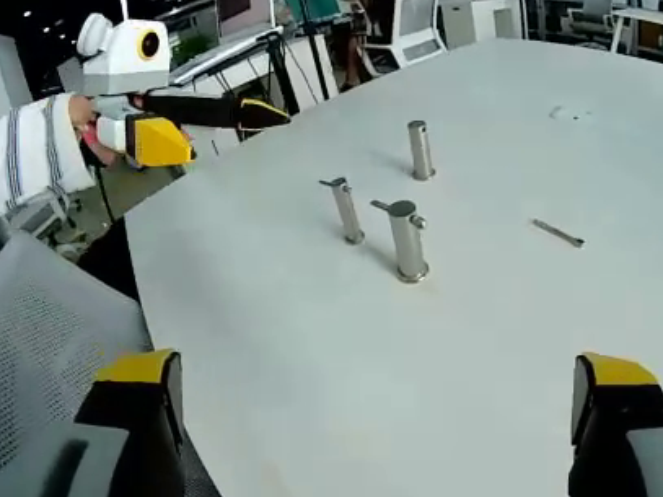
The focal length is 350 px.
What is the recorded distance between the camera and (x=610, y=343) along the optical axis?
0.166 meters

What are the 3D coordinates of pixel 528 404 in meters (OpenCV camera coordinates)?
(0.111, 0.095, 0.163)

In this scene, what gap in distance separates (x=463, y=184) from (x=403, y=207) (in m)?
0.147

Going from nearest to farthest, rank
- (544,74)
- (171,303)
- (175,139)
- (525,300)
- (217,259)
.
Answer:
1. (175,139)
2. (525,300)
3. (171,303)
4. (217,259)
5. (544,74)

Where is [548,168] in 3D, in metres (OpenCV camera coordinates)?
(0.236, -0.082, 0.317)

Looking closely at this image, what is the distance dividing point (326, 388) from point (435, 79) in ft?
2.170

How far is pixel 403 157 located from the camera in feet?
1.365

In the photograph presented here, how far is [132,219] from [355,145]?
380 mm

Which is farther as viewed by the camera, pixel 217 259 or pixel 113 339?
pixel 217 259

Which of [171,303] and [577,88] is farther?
[577,88]

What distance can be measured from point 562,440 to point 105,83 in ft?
1.284

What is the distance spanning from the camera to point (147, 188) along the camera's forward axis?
2717 millimetres

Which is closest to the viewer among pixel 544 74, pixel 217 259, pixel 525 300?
pixel 525 300

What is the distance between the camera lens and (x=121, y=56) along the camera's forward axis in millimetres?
203

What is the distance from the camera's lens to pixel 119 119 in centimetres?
18.3

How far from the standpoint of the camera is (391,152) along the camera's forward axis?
0.436m

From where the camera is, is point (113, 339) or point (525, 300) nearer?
point (525, 300)

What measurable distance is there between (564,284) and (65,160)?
429mm

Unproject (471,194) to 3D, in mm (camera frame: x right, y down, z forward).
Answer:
(140, -52, 324)

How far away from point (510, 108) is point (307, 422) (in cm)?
50.7

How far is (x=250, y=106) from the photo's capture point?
28.1 cm

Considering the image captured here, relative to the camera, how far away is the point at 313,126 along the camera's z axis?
1.919 feet

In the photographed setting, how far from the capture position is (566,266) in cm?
22.3
